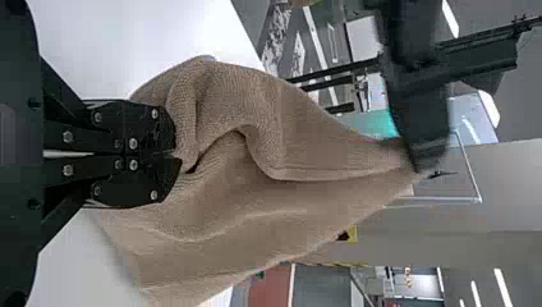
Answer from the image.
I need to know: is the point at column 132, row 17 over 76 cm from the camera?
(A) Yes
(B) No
B
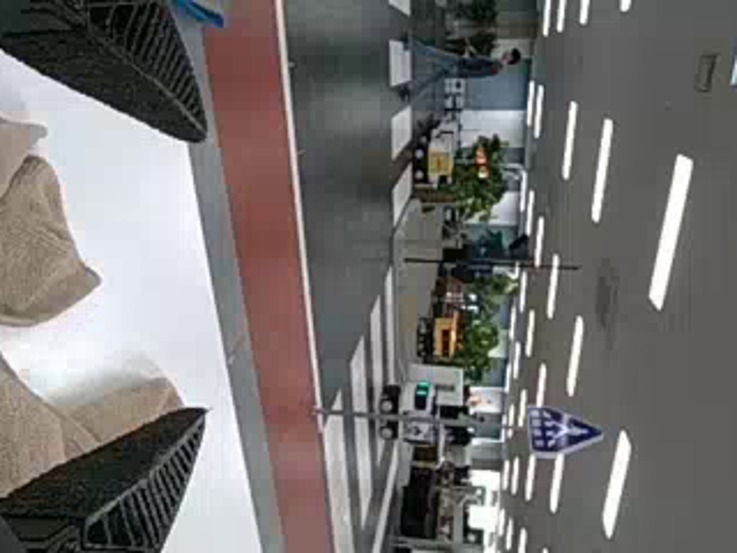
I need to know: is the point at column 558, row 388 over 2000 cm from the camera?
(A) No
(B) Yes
A
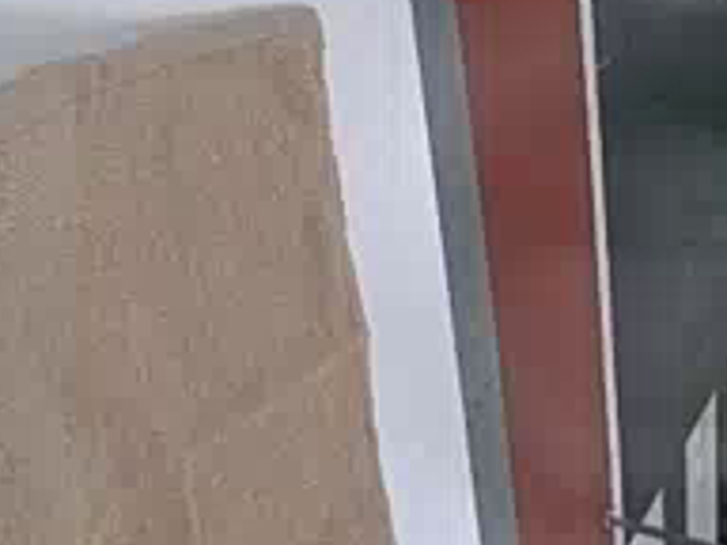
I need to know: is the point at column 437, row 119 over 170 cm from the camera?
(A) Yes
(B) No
A
